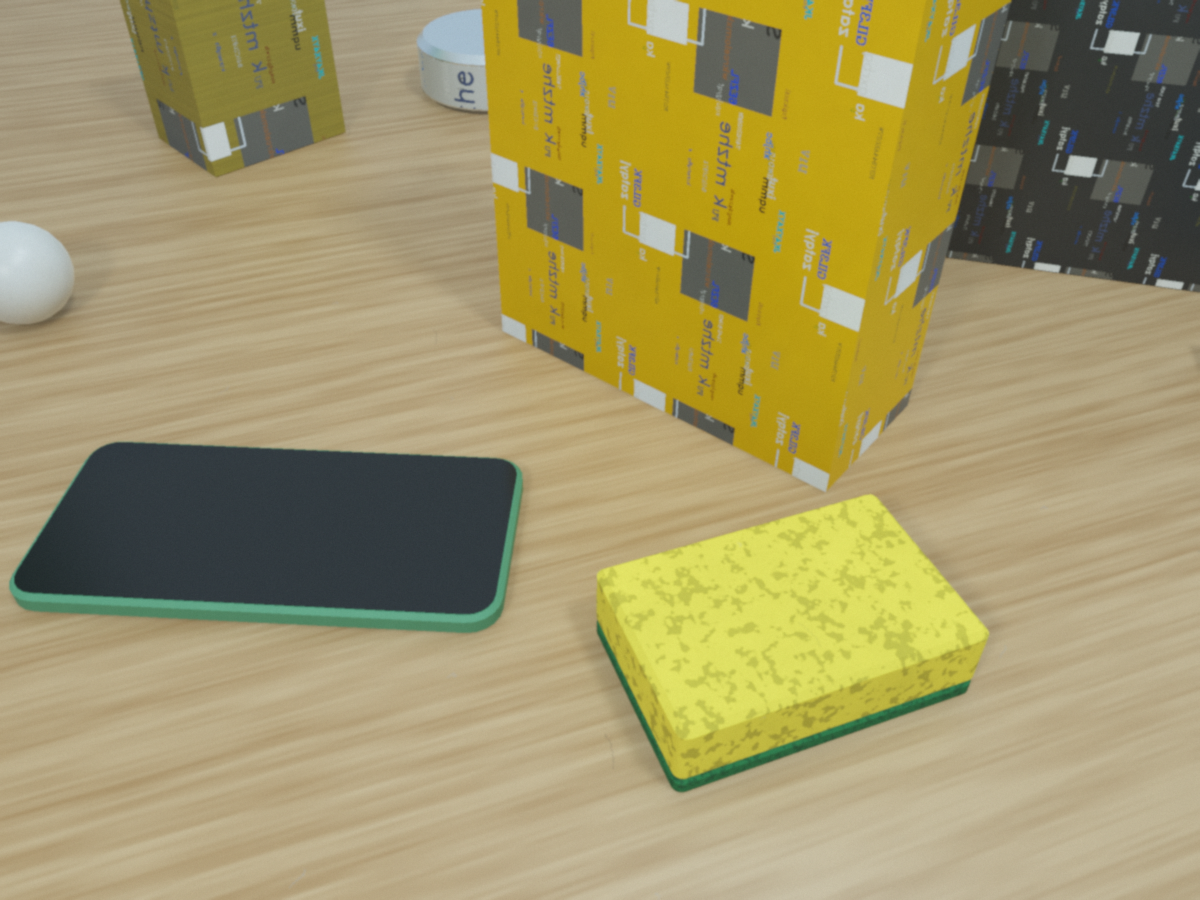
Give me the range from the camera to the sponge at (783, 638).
29.2cm
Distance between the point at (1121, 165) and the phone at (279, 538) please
37.8cm
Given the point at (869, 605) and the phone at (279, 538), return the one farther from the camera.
the phone at (279, 538)
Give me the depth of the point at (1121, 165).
45.2cm
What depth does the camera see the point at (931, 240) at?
35.0cm
